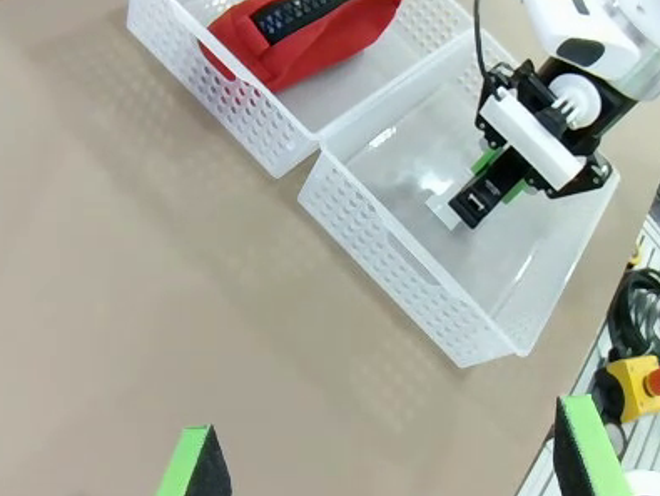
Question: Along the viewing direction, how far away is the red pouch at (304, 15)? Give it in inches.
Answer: I'd say 17 in.

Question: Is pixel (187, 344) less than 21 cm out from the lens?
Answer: no

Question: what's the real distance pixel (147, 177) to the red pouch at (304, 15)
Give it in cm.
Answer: Estimated: 17 cm.

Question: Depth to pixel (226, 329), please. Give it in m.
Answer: Pixel (226, 329) sits about 0.41 m away.

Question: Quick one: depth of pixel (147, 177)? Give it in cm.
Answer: Its depth is about 43 cm.

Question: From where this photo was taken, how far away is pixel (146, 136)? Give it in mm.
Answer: Close to 447 mm.

